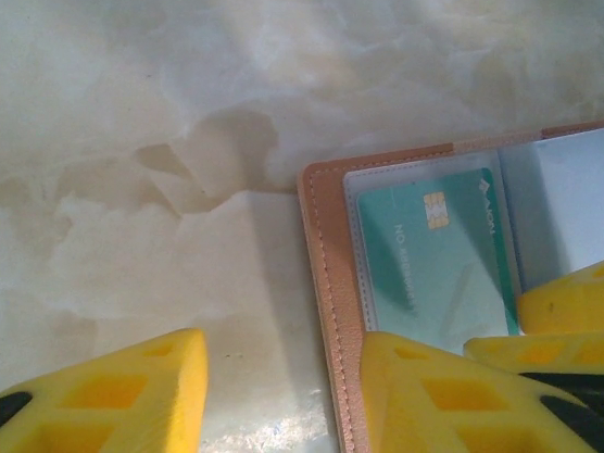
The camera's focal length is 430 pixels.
remaining fingertip advance to the teal credit card: 1.6 inches
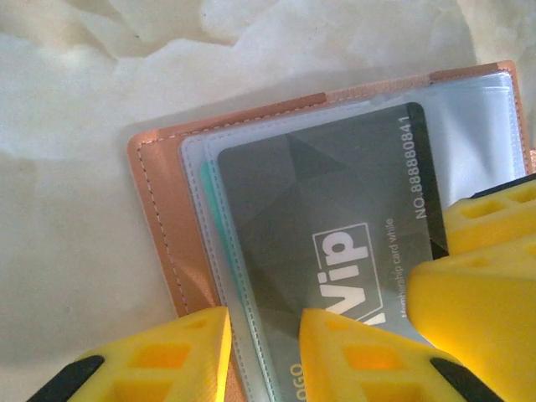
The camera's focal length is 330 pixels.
remaining fingertip advance to the dark grey credit card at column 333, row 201: 0.4 inches
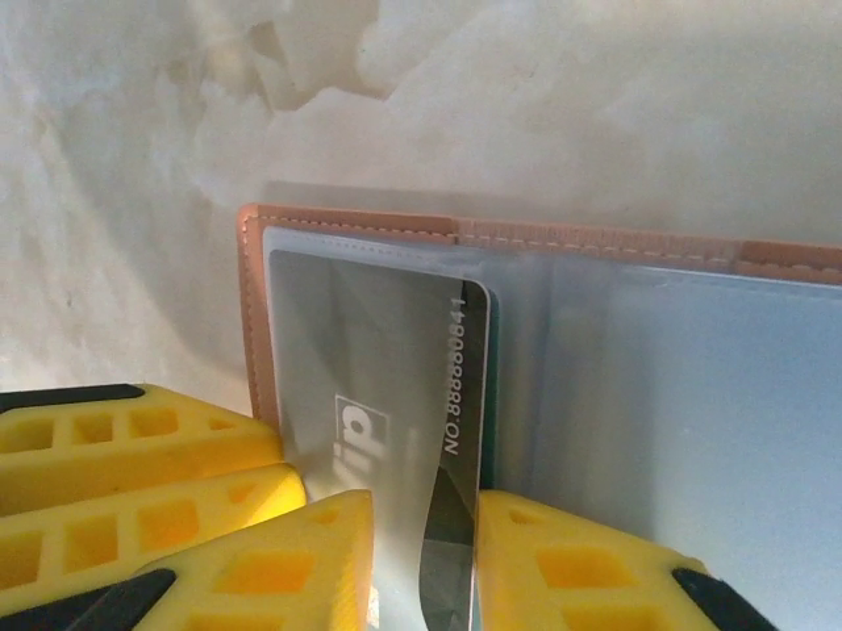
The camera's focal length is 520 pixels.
remaining fingertip advance to the thin credit card at column 382, row 354: 0.7 inches
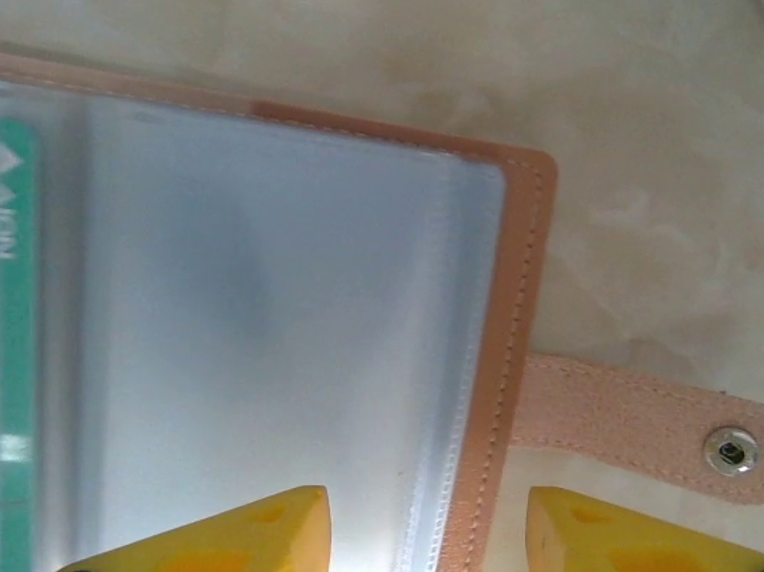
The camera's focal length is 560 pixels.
remaining fingertip advance to the teal credit card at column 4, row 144: 0.8 inches
